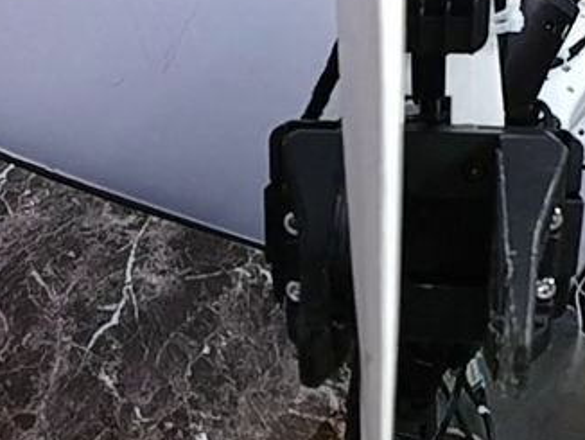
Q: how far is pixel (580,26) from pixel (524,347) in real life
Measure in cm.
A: Somewhere around 37.2 centimeters.
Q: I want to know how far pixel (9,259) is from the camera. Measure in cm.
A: Maybe 54.2 centimeters.
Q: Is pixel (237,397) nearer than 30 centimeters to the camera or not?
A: No
